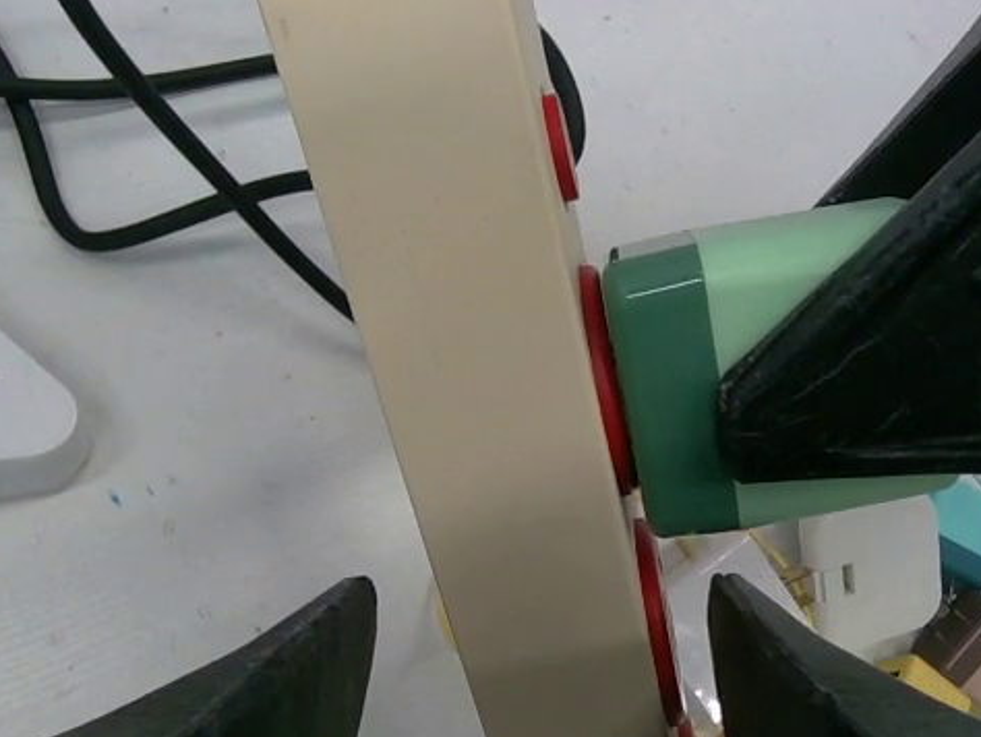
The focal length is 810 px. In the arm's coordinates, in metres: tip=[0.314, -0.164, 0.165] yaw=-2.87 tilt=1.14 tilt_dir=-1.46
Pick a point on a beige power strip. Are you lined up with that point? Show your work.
Beige power strip: at (406, 46)
Spot straight below the gripper: (544, 585)
Offset right in the image ≈ -0.037 m
Offset up in the image ≈ 0.052 m
Image right, in the arm's axes = (cos(yaw), sin(yaw)) = (cos(-2.87), sin(-2.87)) = (-0.963, -0.268)
Image up, in the arm's axes = (-sin(yaw), cos(yaw)) = (0.268, -0.963)
Move = offset right × image right + offset up × image up = -0.037 × (-0.963, -0.268) + 0.052 × (0.268, -0.963) = (0.050, -0.040) m
Target = tip + move = (0.314, -0.164) + (0.050, -0.040) = (0.364, -0.204) m
Length of the move = √(0.050² + (-0.040)²) = 0.064 m
Lined up (within 0.02 m)? 0.064 ≥ 0.02, so no
